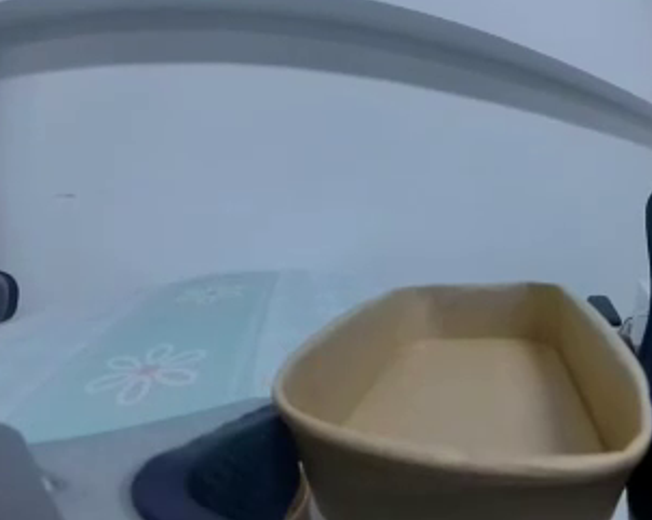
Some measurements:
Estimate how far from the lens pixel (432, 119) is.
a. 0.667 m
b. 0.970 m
b.

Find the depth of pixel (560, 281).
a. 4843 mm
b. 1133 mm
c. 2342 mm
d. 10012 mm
b.

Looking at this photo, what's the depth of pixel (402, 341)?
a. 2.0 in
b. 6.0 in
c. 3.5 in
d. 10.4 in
b.

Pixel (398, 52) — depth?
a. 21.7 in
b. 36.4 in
b.

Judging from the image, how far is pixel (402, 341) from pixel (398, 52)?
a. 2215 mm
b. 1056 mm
b.

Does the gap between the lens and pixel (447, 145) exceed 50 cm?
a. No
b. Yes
b.

